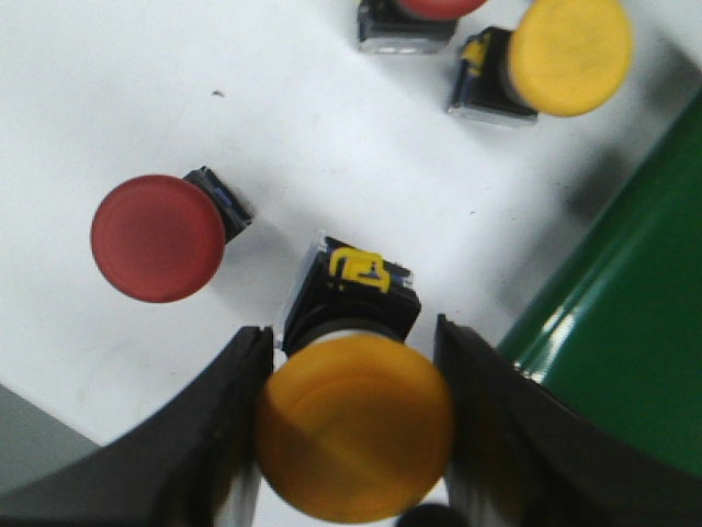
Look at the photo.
Grasp planning: width of the red button at 157,236 in centimetres? Just the number. 3.8
How far away from the viewer does the red button at 157,236 sit in centimetres? Just the number. 15.9
